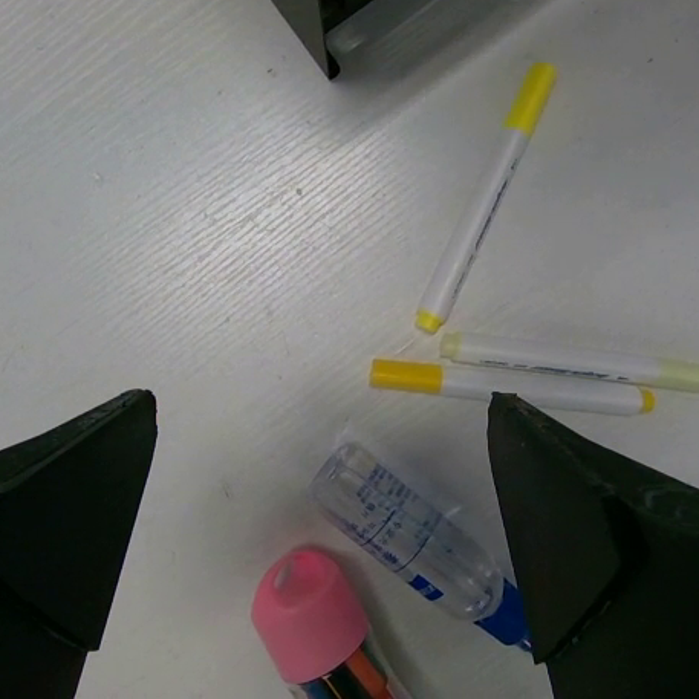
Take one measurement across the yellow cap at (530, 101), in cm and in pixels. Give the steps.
Physical span ≈ 2.9 cm
Endpoints: (518, 129), (547, 65)
Span in the image = √((547 - 518)² + (129 - 65)²) = 70 px
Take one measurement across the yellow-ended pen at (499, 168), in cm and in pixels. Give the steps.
Physical span ≈ 12.4 cm
Endpoints: (423, 330), (549, 65)
Span in the image = √((549 - 423)² + (330 - 65)²) = 293 px
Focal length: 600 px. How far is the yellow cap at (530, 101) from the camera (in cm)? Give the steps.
Depth = focal length × physical span / span in the image = 600 × 2.9 / 70 = 24.9 cm
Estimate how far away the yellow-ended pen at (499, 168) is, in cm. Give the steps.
Depth = focal length × physical span / span in the image = 600 × 12.4 / 293 = 25.4 cm
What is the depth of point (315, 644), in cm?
23.4
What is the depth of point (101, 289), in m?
0.269
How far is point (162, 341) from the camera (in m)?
0.270
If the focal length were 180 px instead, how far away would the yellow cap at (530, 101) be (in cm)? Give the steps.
Depth = focal length × physical span / span in the image = 180 × 2.9 / 70 = 7.5 cm
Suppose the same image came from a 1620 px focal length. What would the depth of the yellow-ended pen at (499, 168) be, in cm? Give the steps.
Depth = focal length × physical span / span in the image = 1620 × 12.4 / 293 = 68.6 cm
